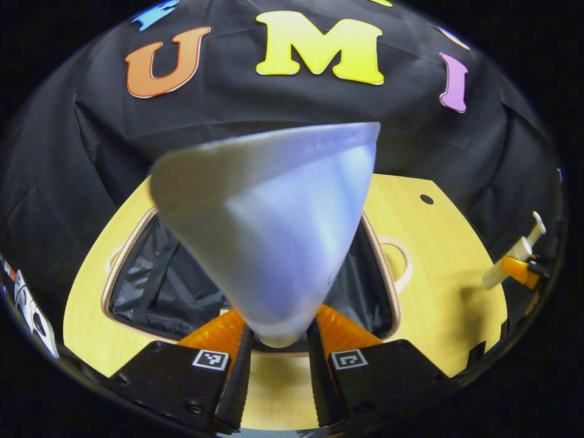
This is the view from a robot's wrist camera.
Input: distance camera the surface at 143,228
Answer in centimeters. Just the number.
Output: 30.2
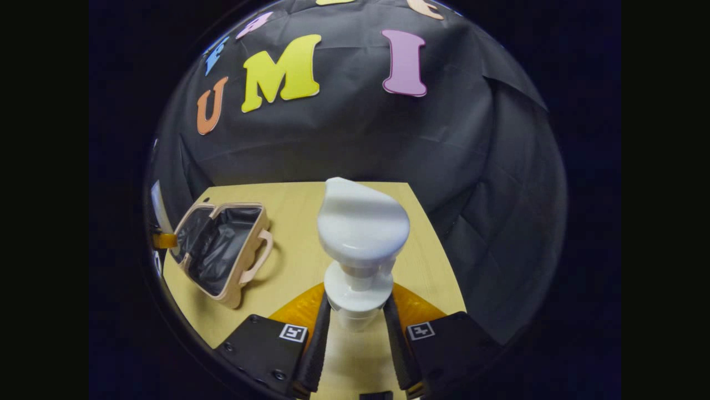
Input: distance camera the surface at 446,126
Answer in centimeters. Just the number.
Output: 53.1
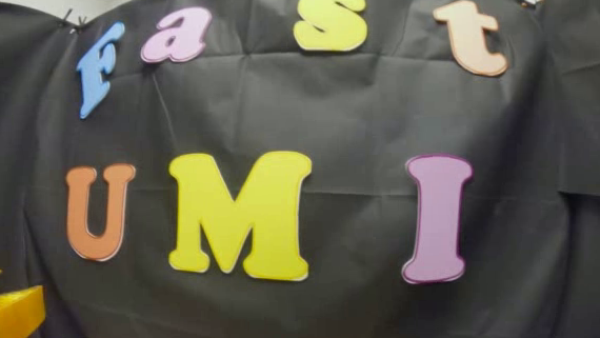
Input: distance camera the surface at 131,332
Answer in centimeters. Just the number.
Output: 75.9
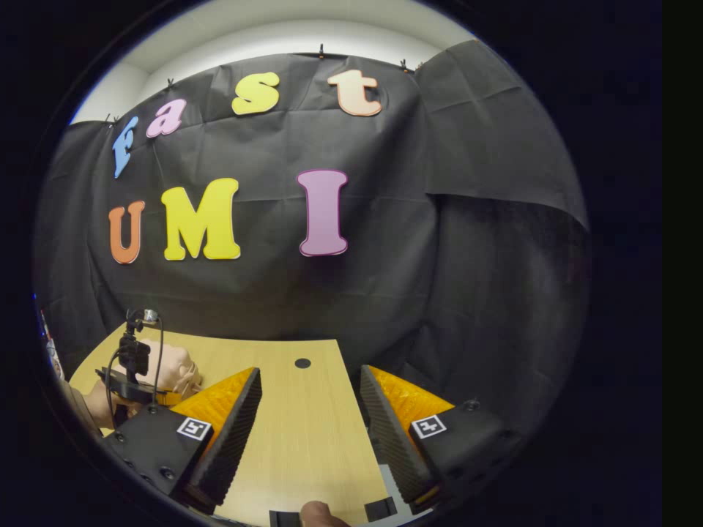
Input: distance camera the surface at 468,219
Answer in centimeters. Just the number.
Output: 72.3
